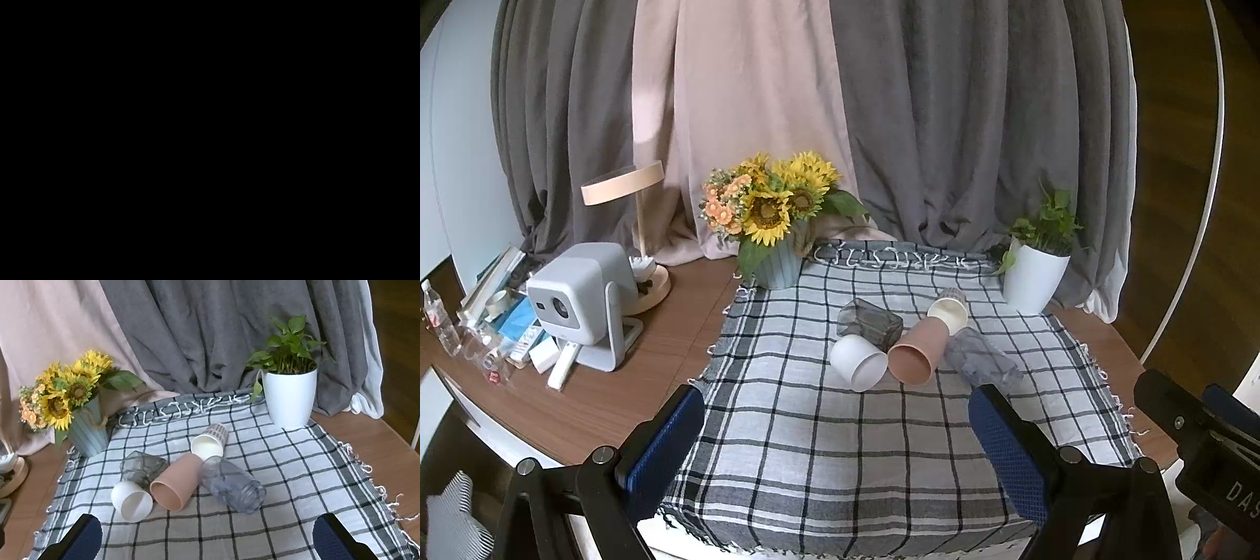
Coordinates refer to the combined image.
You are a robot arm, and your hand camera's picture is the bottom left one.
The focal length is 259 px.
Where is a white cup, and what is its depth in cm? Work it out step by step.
Position in the image: (131, 500)
Endpoints: (115, 485), (146, 516)
Span in the image = sqrt((146 - 115)^2 + (516 - 485)^2) = 44 px
Real span: about 8.4 cm
Distance = focal length * real span / span in the image = 259 * 8.4 / 44 = 49.4 cm
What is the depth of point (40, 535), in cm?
45.9
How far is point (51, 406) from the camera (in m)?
0.519
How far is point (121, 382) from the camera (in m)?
0.658
